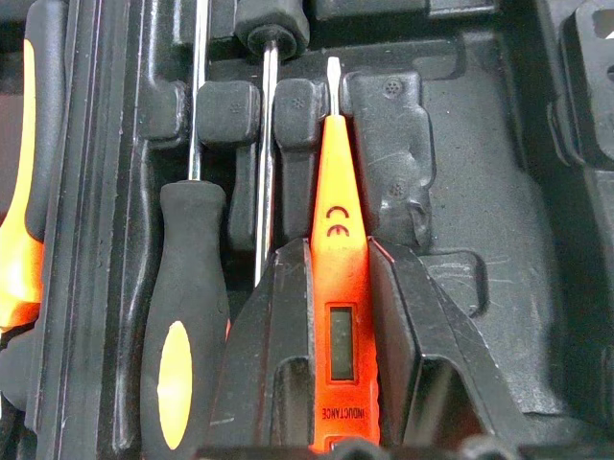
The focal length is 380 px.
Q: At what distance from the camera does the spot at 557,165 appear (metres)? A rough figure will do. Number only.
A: 0.10
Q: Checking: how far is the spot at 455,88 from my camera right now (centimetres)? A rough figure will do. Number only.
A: 12
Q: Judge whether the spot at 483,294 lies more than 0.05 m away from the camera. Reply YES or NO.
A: YES
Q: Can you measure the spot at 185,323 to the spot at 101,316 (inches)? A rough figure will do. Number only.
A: 1
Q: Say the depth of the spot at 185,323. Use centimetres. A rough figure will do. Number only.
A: 10
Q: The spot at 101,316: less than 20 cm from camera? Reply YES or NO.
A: YES
